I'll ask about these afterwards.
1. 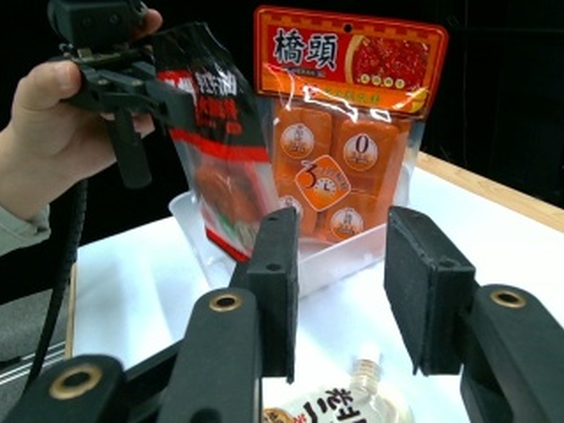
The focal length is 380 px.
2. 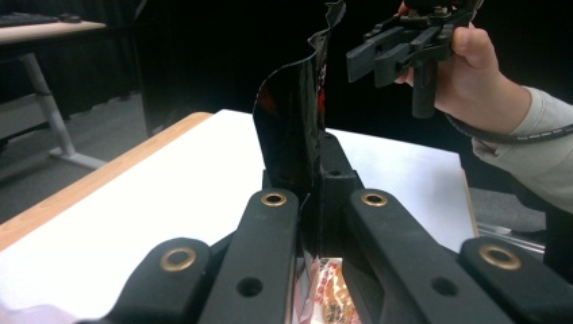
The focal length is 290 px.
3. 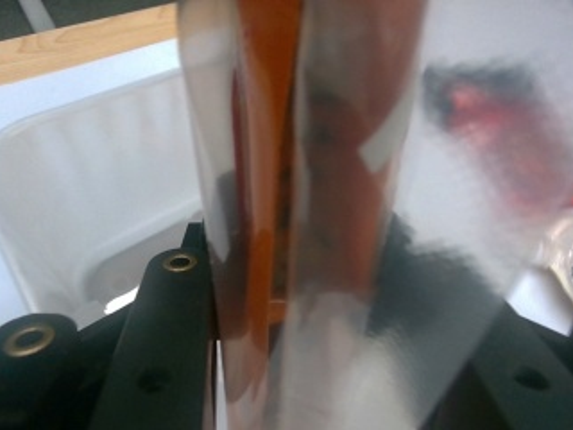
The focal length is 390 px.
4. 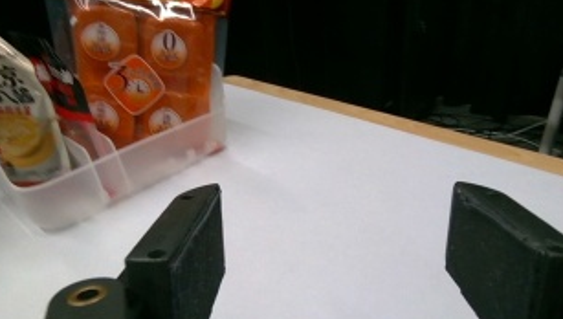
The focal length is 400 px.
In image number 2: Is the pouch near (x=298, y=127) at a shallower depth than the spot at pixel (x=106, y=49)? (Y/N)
Y

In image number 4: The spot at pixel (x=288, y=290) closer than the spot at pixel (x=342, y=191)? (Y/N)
Y

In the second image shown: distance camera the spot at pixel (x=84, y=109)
Around 217.8 cm.

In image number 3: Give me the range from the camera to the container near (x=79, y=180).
I'd estimate 16.1 cm.

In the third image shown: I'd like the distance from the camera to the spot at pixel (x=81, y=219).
That's 17.9 cm.

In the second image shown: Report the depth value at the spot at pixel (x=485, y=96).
It's about 31.7 cm away.

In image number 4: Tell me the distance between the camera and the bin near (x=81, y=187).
Roughly 35.7 cm.

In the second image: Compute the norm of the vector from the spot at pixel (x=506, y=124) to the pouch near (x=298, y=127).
About 35.4 cm, straight-line.

